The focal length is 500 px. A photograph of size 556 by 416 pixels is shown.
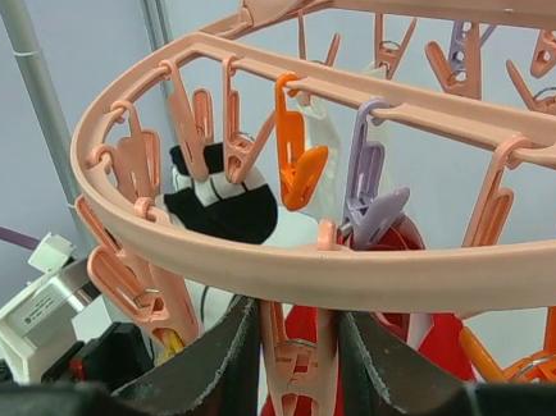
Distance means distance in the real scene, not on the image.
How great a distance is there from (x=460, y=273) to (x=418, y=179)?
67.1 centimetres

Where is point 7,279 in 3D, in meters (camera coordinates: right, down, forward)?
(-0.442, 0.118, 0.833)

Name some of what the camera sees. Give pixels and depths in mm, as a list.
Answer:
- pink clip (302,384): 148 mm

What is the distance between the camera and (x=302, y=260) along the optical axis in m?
0.118

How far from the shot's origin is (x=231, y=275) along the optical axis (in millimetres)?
130

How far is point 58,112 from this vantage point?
1.525 ft

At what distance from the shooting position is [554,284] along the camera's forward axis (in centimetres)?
10.8

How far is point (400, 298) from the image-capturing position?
0.115m

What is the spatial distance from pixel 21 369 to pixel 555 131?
0.875ft

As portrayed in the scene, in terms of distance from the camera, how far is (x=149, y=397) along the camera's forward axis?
7.1cm

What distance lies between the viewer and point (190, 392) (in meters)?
0.074

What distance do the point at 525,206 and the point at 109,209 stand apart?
64.8 centimetres

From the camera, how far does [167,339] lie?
0.194 metres

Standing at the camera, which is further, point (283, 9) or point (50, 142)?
point (50, 142)

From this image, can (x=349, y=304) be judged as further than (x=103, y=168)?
No

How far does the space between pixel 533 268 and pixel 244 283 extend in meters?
0.069

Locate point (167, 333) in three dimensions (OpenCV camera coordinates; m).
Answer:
(-0.042, 0.048, 0.193)

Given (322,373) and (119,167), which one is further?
(119,167)
